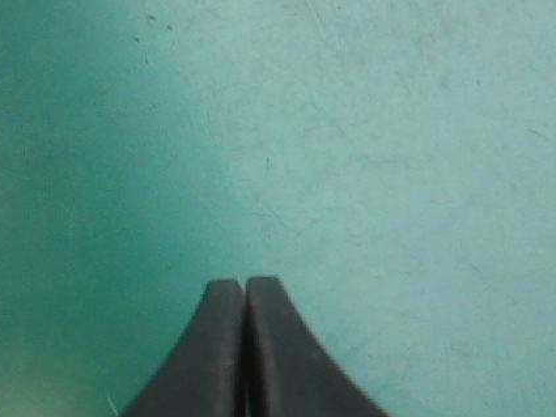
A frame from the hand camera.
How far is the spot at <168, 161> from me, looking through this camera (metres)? Approximately 0.274 m.
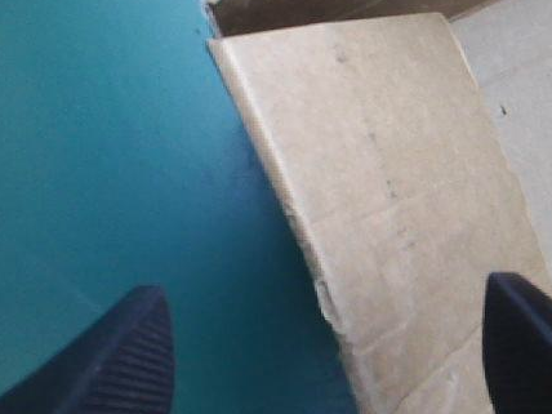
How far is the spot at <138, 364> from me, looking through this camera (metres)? Approximately 0.103 m.
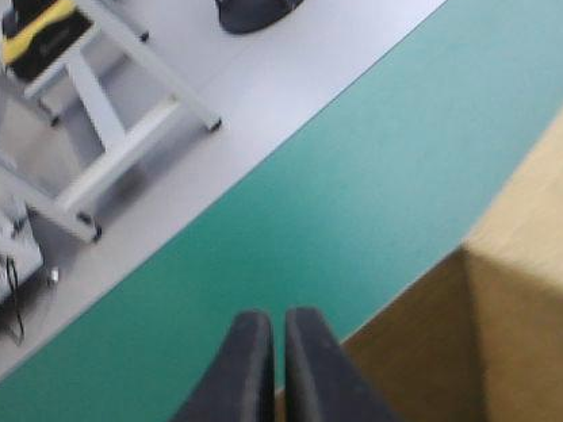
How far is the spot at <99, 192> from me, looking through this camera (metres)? Approximately 2.725 m.
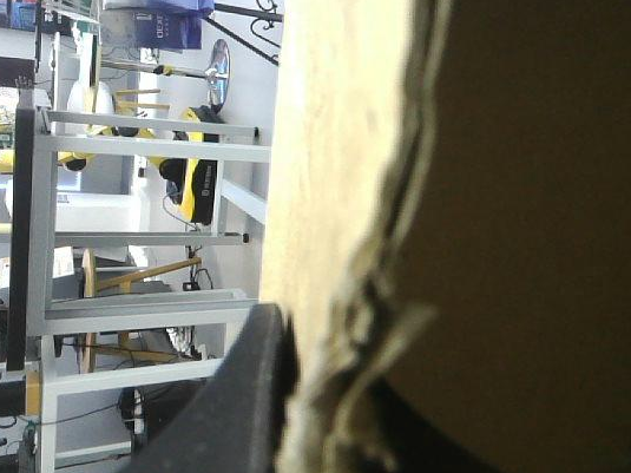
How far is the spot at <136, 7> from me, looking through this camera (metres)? Approximately 2.393 m.
